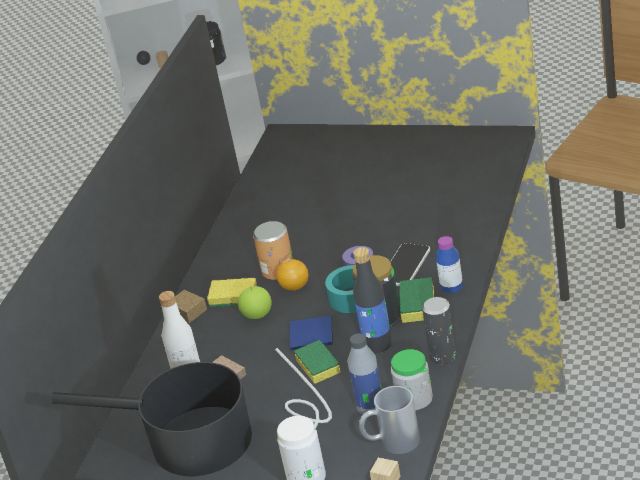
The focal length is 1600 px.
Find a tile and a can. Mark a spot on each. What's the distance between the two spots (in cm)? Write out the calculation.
Tile: pixel (310, 332), depth ≈ 330.2 cm
Can: pixel (272, 247), depth ≈ 343.0 cm
Offset in the image plane ≈ 19.3 cm
Depth offset = 343.0 − 330.2 = 12.8 cm
Distance = √(offset in the image plane² + depth offset²) = √(19.3² + 12.8²) = 23.2 cm
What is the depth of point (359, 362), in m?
3.009
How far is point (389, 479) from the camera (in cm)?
288.1
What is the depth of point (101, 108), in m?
6.004
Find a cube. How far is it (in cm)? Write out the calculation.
Location: (385, 470)
Opposite edges: (372, 469), (398, 469)
Size in the image = 398 − 372 = 26 px
True size ≈ 4.7 cm
Depth = focal length × true size / size in the image = 1600 × 4.7 / 26 = 289.2 cm
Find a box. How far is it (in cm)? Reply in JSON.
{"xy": [190, 305], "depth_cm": 340.7}
